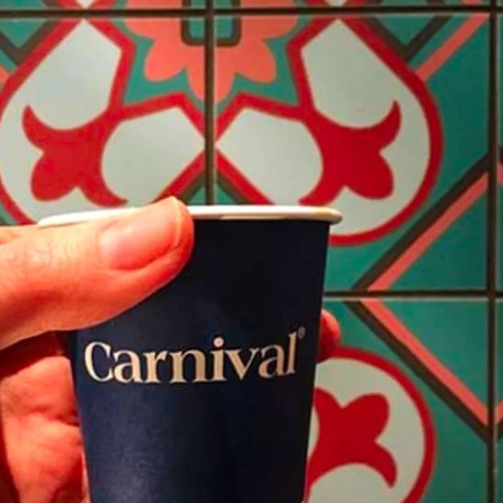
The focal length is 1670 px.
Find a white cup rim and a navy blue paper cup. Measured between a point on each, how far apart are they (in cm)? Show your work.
White cup rim: at (209, 213), depth ≈ 33.1 cm
Navy blue paper cup: at (207, 379), depth ≈ 34.2 cm
Difference across the image ≈ 3.3 cm
Depth difference = 34.2 - 33.1 = 1.1 cm
Total distance = sqrt(difference across the image^2 + depth difference^2) = sqrt(3.3^2 + 1.1^2) = 3.5 cm
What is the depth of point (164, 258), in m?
0.330
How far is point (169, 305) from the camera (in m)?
0.339
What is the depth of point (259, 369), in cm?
34.5
